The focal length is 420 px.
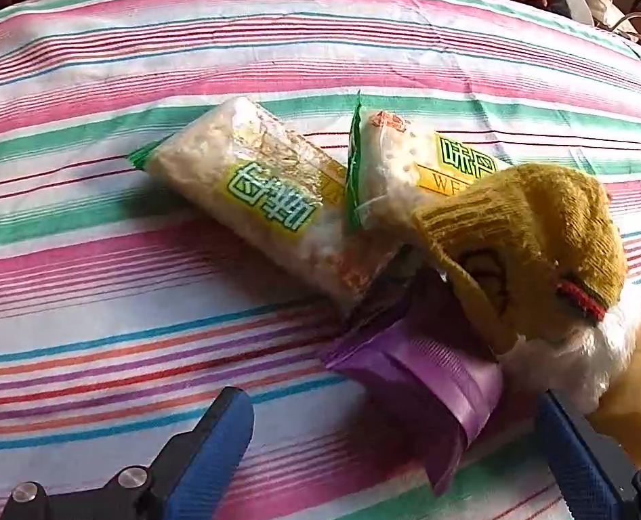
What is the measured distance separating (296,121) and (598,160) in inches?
8.12

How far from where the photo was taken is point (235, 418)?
99 mm

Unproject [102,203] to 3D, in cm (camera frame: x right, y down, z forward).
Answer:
(-9.0, -2.3, 15.3)

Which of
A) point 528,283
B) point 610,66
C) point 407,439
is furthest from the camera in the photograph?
point 610,66

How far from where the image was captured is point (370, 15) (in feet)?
0.80

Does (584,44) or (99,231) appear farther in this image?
(584,44)

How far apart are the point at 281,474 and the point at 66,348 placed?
0.287ft

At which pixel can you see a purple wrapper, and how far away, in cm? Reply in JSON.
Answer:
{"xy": [431, 380], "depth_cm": 11.6}

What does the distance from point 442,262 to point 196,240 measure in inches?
3.62

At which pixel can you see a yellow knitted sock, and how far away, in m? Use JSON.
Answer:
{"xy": [532, 244], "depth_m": 0.110}

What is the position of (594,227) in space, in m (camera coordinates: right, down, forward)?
(0.083, -0.011, 0.107)

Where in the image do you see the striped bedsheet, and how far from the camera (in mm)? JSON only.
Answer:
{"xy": [58, 224], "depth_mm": 145}

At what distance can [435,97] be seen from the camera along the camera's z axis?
0.723ft

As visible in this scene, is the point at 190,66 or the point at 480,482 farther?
the point at 190,66

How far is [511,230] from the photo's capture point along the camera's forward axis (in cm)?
11.1

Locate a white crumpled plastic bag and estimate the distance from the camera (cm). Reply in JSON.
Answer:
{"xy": [573, 359], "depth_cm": 12.6}

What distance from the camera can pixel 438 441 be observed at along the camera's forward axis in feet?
0.39

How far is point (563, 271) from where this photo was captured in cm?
10.9

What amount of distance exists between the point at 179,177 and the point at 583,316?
14.8 centimetres

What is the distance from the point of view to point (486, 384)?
0.404 feet

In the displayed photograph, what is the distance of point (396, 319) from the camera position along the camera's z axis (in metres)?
0.13
